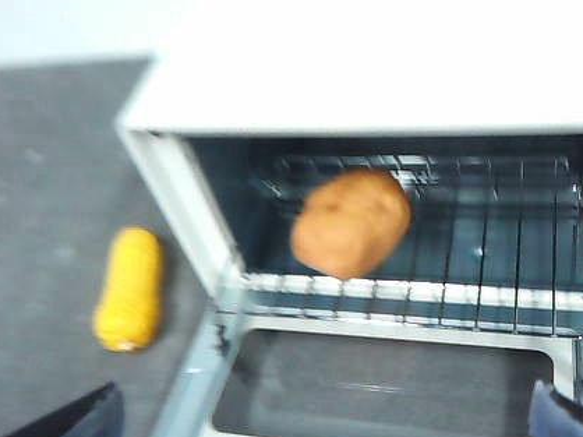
How far is the open oven at column 466, row 70 from the end of the gripper fingers? (in centimetres) Roughly is fine. Digits only.
27
